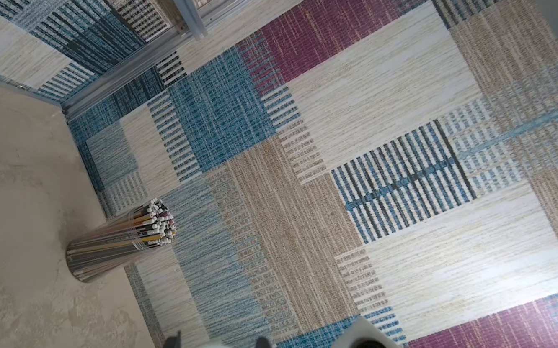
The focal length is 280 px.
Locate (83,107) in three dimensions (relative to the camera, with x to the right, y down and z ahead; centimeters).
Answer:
(-49.8, -16.1, 64.3)

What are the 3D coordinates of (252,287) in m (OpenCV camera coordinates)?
(-0.064, 0.244, 0.630)

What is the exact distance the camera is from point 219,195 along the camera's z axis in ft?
2.106

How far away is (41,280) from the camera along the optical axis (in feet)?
1.204

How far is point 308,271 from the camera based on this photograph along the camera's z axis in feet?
2.066

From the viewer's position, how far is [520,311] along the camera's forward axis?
0.622m

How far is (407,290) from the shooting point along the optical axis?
0.626 metres

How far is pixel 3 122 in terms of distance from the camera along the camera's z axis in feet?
1.365

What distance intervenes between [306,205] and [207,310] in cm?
32.6

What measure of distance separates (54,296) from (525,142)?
0.865 meters

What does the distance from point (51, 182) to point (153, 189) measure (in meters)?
0.221

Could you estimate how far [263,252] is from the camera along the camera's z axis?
633 mm

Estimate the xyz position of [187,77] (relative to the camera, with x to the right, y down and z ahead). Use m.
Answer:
(-0.222, -0.215, 0.655)

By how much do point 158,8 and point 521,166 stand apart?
2.489 feet

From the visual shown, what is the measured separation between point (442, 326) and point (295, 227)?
33.3 cm

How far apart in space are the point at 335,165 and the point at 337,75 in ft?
0.583

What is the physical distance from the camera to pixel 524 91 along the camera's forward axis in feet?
2.081

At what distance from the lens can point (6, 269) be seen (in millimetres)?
320
